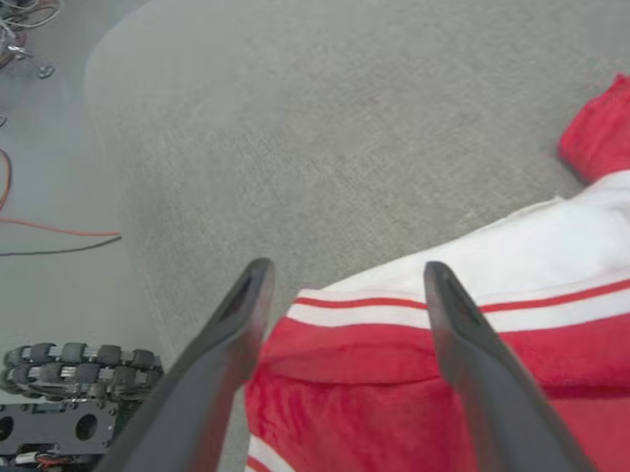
The camera is separated from the spot at 336,230 by 7in.
The spot at 387,266 has a depth from the camera of 7in.
In the real scene, the spot at 214,176 and the spot at 505,194 are separated by 7in, point to point.
The range from the camera to the spot at 574,207 is 6in.
A string stretched from the spot at 431,397 to the spot at 268,124 would measure 7in.
Measured from the camera, the spot at 431,397 is 5in away.
Seen from the camera, of the spot at 505,194 and the spot at 268,124 the further one is the spot at 268,124.
As far as I can tell, the spot at 214,176 is 10in from the camera.
